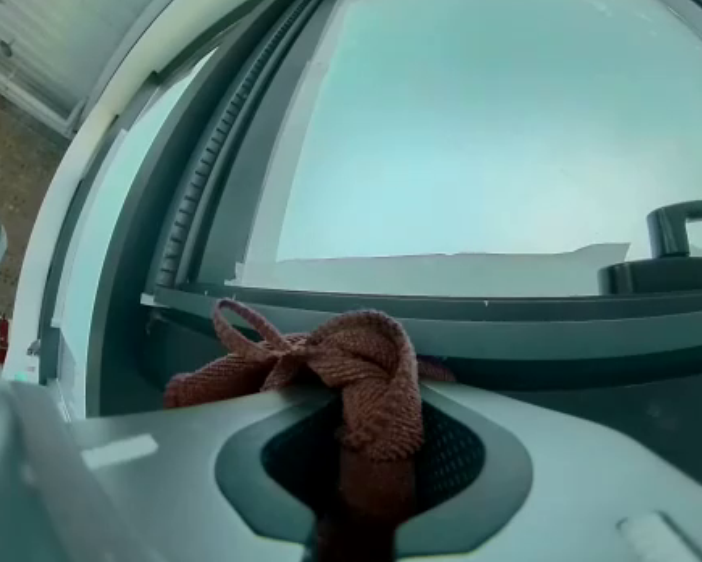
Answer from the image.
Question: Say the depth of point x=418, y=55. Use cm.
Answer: Point x=418, y=55 sits about 24.0cm away.

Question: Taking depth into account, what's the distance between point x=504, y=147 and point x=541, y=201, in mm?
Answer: Estimated: 61mm.

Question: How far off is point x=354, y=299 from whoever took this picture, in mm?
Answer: That's 135mm.

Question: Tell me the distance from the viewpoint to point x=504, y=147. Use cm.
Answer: About 17.0cm.

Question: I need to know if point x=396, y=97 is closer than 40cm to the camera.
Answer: Yep.

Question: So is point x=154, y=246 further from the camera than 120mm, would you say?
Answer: Yep.

